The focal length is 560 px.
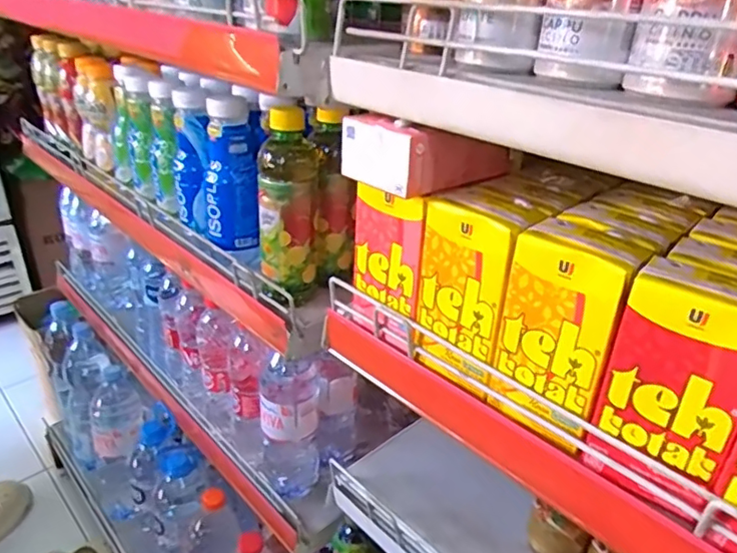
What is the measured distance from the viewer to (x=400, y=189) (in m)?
0.35

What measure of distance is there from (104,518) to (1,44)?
2.04 metres

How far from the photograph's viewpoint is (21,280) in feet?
6.84

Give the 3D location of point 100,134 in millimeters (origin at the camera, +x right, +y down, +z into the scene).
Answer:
(-397, -210, 847)

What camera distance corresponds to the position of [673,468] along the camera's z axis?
0.29m

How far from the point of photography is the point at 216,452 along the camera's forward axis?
899mm

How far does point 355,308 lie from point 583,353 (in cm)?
19.4

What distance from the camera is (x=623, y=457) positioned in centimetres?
31.0

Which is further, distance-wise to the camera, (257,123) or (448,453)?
(257,123)

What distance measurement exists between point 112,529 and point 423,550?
3.070 ft

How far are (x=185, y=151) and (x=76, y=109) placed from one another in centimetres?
37.2

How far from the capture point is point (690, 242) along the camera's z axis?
32.0 centimetres

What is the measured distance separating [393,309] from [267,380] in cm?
32.4

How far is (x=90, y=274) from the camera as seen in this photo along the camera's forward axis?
118.5cm

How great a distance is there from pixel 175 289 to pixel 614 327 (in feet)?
2.24

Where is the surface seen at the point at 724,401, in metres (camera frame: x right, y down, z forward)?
(0.171, 0.060, 0.266)

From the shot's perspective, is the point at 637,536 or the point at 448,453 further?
the point at 448,453

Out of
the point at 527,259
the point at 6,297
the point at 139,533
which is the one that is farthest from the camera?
the point at 6,297

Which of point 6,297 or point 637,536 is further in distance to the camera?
point 6,297

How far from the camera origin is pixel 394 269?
0.41 metres

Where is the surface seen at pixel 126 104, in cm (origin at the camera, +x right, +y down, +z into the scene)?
(-31.1, -22.2, 73.5)

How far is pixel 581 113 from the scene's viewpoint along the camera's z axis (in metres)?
0.26

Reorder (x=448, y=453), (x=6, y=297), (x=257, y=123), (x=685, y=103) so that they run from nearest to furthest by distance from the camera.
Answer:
(x=685, y=103)
(x=448, y=453)
(x=257, y=123)
(x=6, y=297)
